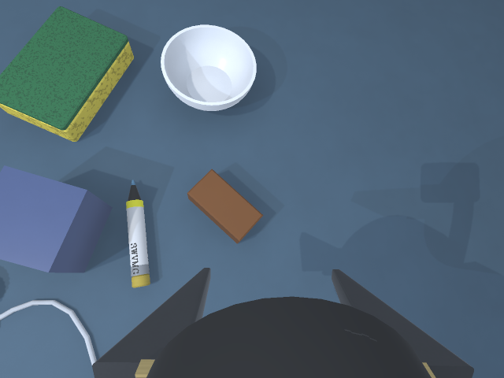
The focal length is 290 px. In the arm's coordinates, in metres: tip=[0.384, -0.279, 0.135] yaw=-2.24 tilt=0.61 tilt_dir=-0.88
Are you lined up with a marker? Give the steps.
Marker: at (137, 239)
Going straight down, the gripper lands at: (243, 273)
Error right in the image ≈ -0.092 m
Error up in the image ≈ 0.027 m
Image right, in the arm's axes = (cos(yaw), sin(yaw)) = (cos(-2.24), sin(-2.24)) = (-0.620, -0.784)
Image up, in the arm's axes = (-sin(yaw), cos(yaw)) = (0.784, -0.620)
Move = error right × image right + error up × image up = -0.092 × (-0.620, -0.784) + 0.027 × (0.784, -0.620) = (0.078, 0.055) m
Goal = tip + move = (0.384, -0.279) + (0.078, 0.055) = (0.462, -0.224) m
Length of the move = √(0.078² + 0.055²) = 0.095 m
Lined up (within 0.02 m)? 0.095 ≥ 0.02, so no
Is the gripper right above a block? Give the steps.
Block: at (224, 205)
Going straight down, the gripper lands at: (243, 273)
Error right in the image ≈ -0.020 m
Error up in the image ≈ 0.056 m
Image right, in the arm's axes = (cos(yaw), sin(yaw)) = (cos(-2.24), sin(-2.24)) = (-0.620, -0.784)
Image up, in the arm's axes = (-sin(yaw), cos(yaw)) = (0.784, -0.620)
Move = error right × image right + error up × image up = -0.020 × (-0.620, -0.784) + 0.056 × (0.784, -0.620) = (0.056, -0.019) m
Goal = tip + move = (0.384, -0.279) + (0.056, -0.019) = (0.440, -0.298) m
Length of the move = √(0.056² + (-0.019)²) = 0.059 m
Lined up (within 0.02 m)? 0.059 ≥ 0.02, so no
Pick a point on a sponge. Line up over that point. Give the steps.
Sponge: at (64, 73)
Going straight down, the gripper lands at: (243, 273)
Error right in the image ≈ -0.167 m
Error up in the image ≈ 0.170 m
Image right, in the arm's axes = (cos(yaw), sin(yaw)) = (cos(-2.24), sin(-2.24)) = (-0.620, -0.784)
Image up, in the arm's axes = (-sin(yaw), cos(yaw)) = (0.784, -0.620)
Move = error right × image right + error up × image up = -0.167 × (-0.620, -0.784) + 0.170 × (0.784, -0.620) = (0.237, 0.026) m
Goal = tip + move = (0.384, -0.279) + (0.237, 0.026) = (0.621, -0.253) m
Length of the move = √(0.237² + 0.026²) = 0.238 m
Lined up before moving (within 0.02 m)? 0.238 ≥ 0.02, so no
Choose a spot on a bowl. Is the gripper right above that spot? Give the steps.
Bowl: at (208, 67)
Going straight down, the gripper lands at: (243, 273)
Error right in the image ≈ -0.041 m
Error up in the image ≈ 0.213 m
Image right, in the arm's axes = (cos(yaw), sin(yaw)) = (cos(-2.24), sin(-2.24)) = (-0.620, -0.784)
Image up, in the arm's axes = (-sin(yaw), cos(yaw)) = (0.784, -0.620)
Move = error right × image right + error up × image up = -0.041 × (-0.620, -0.784) + 0.213 × (0.784, -0.620) = (0.192, -0.100) m
Goal = tip + move = (0.384, -0.279) + (0.192, -0.100) = (0.576, -0.379) m
Length of the move = √(0.192² + (-0.100)²) = 0.216 m
Lined up (within 0.02 m)? 0.216 ≥ 0.02, so no
